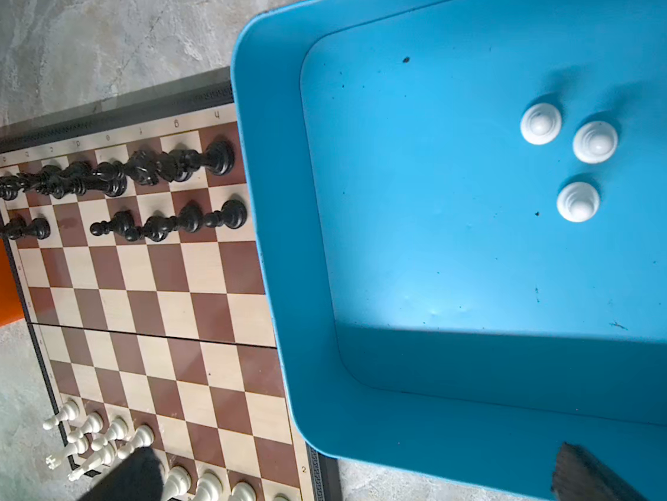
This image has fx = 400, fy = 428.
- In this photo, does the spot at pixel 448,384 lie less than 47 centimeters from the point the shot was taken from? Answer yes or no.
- yes
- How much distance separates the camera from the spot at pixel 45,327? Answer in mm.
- The spot at pixel 45,327 is at a depth of 359 millimeters.
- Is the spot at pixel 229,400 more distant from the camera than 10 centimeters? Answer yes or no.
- yes
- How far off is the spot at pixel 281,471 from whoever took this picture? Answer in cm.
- The camera is separated from the spot at pixel 281,471 by 26.9 centimeters.
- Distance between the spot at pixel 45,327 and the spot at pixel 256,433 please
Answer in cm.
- The spot at pixel 45,327 and the spot at pixel 256,433 are 22.1 centimeters apart.
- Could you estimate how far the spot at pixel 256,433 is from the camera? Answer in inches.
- The spot at pixel 256,433 has a depth from the camera of 10.7 inches.
